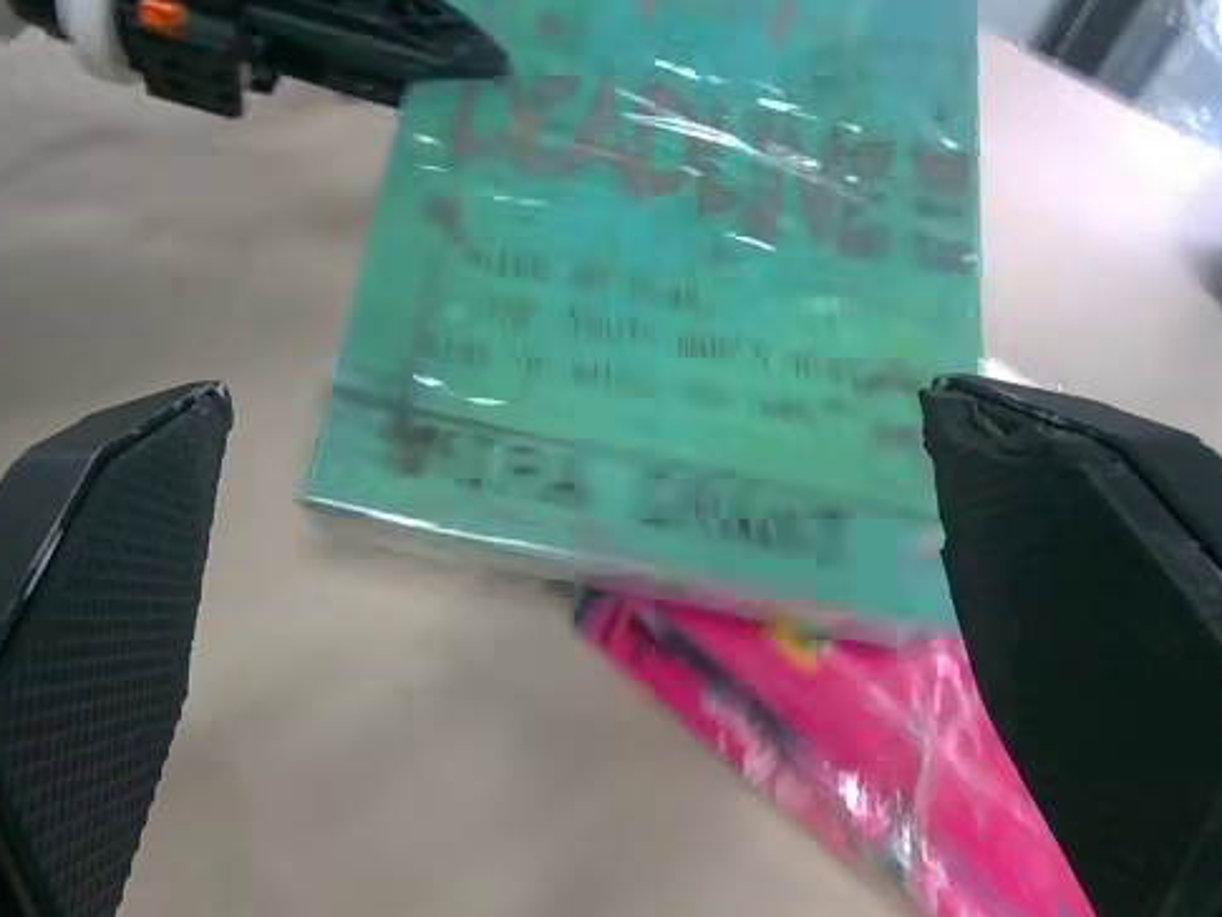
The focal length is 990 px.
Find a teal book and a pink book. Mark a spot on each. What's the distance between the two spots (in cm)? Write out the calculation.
Teal book: at (671, 278), depth ≈ 24.3 cm
Pink book: at (865, 739), depth ≈ 24.9 cm
Difference in the image plane ≈ 12.7 cm
Depth difference = 24.9 − 24.3 = 0.6 cm
Distance = √(difference in the image plane² + depth difference²) = √(12.7² + 0.6²) = 12.7 cm
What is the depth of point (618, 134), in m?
0.257
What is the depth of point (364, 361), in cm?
23.3
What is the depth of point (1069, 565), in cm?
7.4
